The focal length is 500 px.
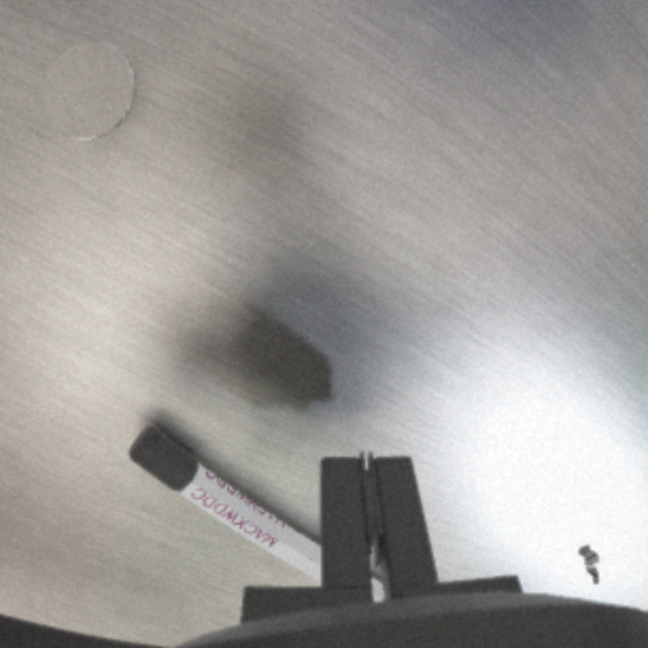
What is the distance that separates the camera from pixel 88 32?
0.249 feet

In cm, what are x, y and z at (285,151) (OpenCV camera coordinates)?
(-0.7, -3.2, 8.9)

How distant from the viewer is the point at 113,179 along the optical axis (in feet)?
0.284

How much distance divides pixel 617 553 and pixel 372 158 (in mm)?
156

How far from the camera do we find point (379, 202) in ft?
0.308

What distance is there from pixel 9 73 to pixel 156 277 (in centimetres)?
5.2

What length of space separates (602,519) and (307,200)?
0.133m

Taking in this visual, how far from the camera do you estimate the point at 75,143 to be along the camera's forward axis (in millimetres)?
83

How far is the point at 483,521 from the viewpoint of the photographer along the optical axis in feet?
0.416

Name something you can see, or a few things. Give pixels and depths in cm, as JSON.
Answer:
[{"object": "pencil", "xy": [226, 502], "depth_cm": 10.5}]

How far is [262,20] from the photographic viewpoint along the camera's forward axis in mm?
79

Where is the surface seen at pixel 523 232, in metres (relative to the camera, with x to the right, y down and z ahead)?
(0.042, -0.019, 0.099)

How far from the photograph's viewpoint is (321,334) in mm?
102

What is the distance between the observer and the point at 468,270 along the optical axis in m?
0.101
